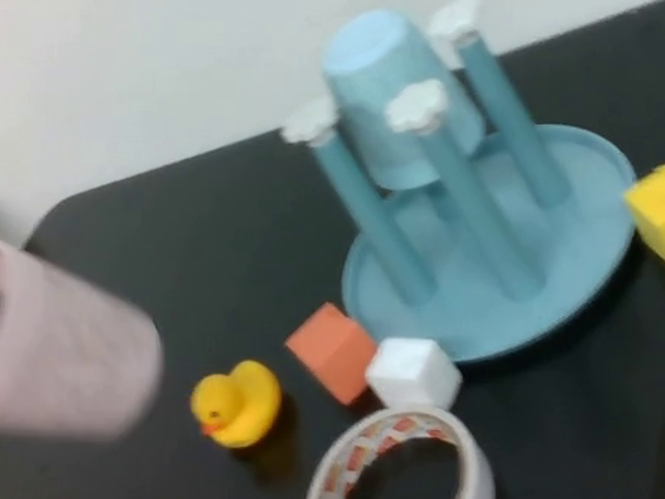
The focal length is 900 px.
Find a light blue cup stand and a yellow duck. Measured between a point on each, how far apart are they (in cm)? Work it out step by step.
Light blue cup stand: pixel (499, 233), depth ≈ 40.5 cm
Yellow duck: pixel (237, 405), depth ≈ 44.6 cm
Gap in the image plane ≈ 15.0 cm
Depth gap = 44.6 - 40.5 = 4.1 cm
Straight-line distance = √(gap in the image plane² + depth gap²) = √(15.0² + 4.1²) = 15.6 cm
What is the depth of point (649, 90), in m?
0.486
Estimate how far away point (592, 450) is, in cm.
35.3
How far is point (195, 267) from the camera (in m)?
0.597
